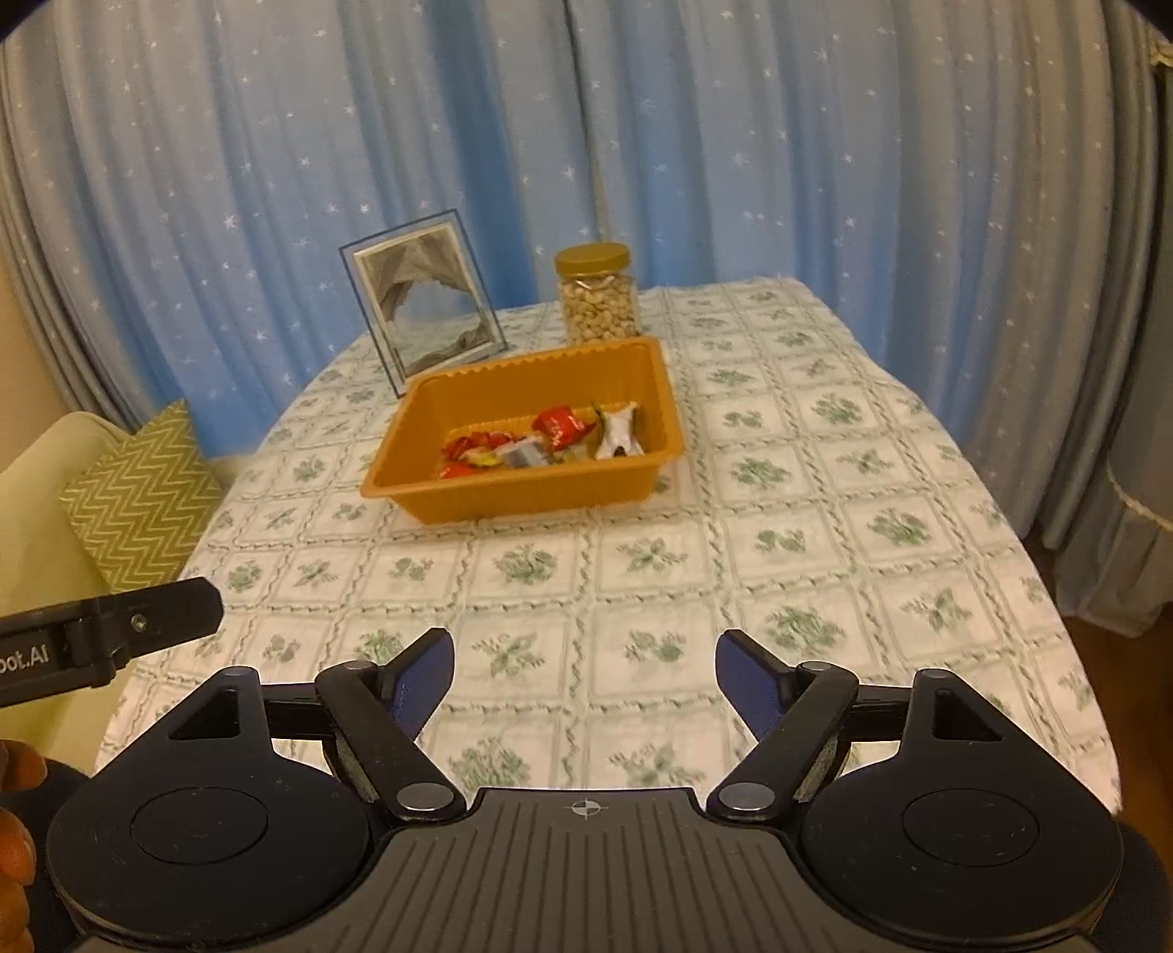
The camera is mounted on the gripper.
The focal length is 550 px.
Q: How much is the width of the tray near column 410, row 448? Reply in plain English.
A: It's about 27.5 cm across.
Q: Given the green floral tablecloth near column 807, row 514 and the tray near column 410, row 448, return the one farther from the camera. Reply in plain English.
A: The tray is farther.
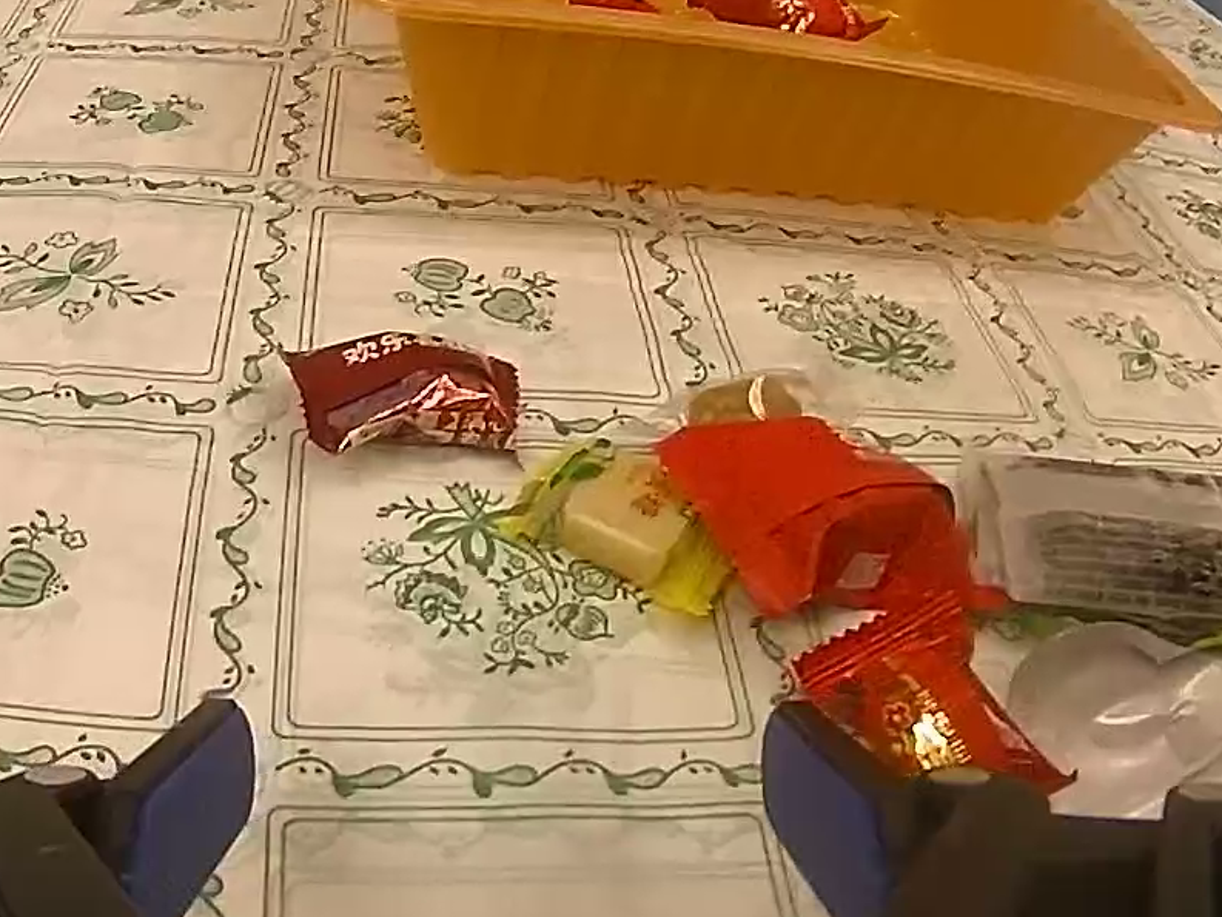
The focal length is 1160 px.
Q: Given the dark red packet near column 402, row 390 and the orange tray near column 740, row 145, return the one farther from the camera. Reply in plain English.
A: The orange tray is farther.
